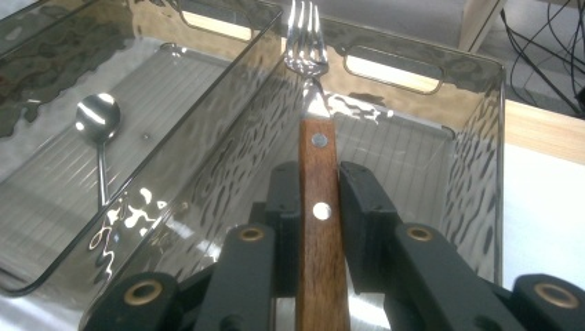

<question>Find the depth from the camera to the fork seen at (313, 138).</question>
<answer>around 108 mm</answer>
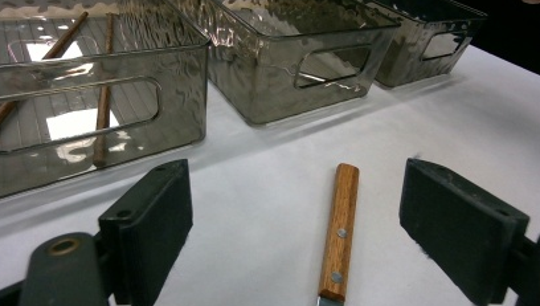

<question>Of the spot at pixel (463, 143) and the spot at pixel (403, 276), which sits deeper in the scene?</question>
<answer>the spot at pixel (463, 143)</answer>
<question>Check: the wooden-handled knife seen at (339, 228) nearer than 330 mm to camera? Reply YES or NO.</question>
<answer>YES</answer>
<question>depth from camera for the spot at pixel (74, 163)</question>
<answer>around 168 mm</answer>
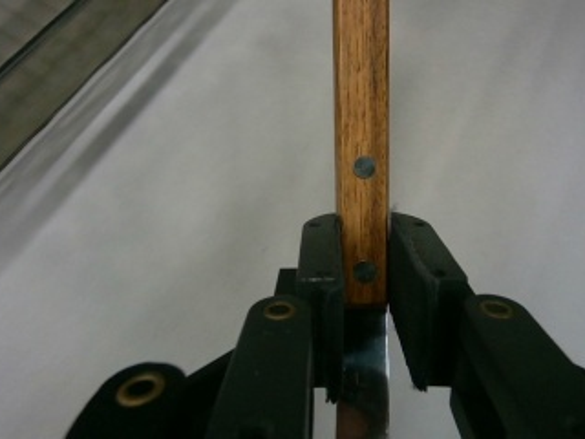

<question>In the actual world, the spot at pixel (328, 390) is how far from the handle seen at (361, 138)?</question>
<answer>around 53 mm</answer>
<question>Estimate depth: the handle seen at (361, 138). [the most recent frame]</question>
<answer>around 87 mm</answer>
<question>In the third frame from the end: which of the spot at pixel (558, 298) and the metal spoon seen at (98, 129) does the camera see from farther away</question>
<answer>the metal spoon seen at (98, 129)</answer>
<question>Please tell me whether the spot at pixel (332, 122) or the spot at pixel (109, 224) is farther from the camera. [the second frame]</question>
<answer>the spot at pixel (332, 122)</answer>
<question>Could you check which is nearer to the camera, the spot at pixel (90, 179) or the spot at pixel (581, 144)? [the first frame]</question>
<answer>the spot at pixel (90, 179)</answer>
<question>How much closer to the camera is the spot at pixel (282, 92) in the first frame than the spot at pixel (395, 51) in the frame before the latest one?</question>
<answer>63 mm</answer>
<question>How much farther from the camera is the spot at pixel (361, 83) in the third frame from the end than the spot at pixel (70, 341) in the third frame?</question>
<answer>142 mm</answer>
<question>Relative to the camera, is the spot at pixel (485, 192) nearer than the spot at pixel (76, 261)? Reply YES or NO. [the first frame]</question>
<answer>NO</answer>
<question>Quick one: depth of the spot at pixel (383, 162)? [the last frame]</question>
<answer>around 86 mm</answer>
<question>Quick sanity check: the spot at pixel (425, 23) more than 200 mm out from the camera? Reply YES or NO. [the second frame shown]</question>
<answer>YES</answer>
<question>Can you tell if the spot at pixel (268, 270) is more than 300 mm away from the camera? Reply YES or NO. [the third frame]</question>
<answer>NO</answer>
